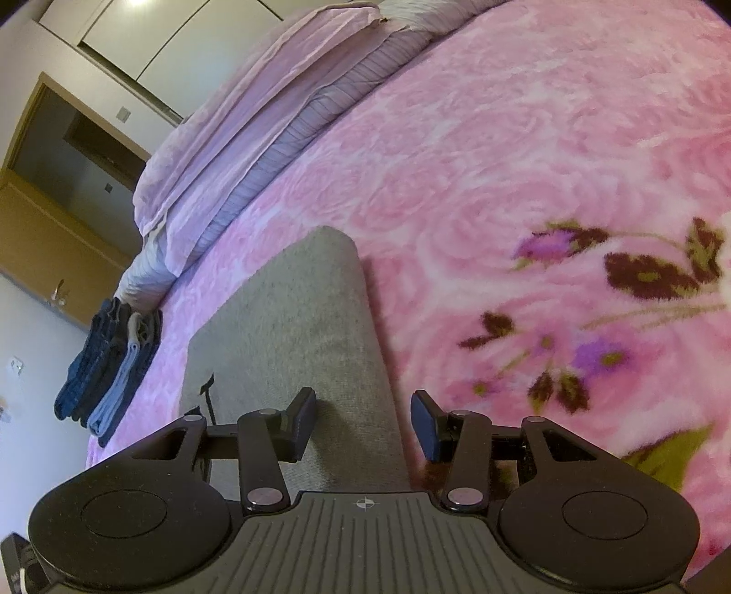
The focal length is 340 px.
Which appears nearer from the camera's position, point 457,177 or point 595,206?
point 595,206

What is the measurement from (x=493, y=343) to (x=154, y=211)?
755mm

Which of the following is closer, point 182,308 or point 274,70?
point 274,70

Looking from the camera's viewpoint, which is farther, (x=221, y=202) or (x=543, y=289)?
(x=221, y=202)

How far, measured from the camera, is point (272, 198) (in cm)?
55.9

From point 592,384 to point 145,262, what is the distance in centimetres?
88.3

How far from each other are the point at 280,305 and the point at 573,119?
245 millimetres

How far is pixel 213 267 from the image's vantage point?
0.60 m

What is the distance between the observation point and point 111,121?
4.406 feet

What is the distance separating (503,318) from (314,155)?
49.4 cm

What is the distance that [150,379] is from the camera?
1.871ft

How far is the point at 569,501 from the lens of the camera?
5.0 centimetres

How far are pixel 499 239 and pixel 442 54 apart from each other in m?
0.46

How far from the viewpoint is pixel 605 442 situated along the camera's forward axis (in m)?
0.10

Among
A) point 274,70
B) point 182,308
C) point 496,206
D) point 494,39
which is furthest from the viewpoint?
point 182,308

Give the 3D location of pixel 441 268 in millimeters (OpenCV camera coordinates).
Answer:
(45, -31, 208)

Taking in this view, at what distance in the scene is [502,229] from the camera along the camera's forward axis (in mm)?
190

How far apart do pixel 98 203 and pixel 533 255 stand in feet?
9.61

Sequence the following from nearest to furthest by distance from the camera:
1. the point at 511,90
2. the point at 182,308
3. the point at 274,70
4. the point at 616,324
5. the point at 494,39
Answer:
1. the point at 616,324
2. the point at 511,90
3. the point at 494,39
4. the point at 274,70
5. the point at 182,308

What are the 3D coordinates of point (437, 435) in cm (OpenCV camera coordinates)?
(2.0, 3.4, 9.4)

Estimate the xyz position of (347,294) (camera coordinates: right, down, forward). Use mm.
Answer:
(-11, -13, 183)

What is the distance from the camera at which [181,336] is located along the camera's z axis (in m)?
0.53

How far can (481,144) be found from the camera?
0.24 m
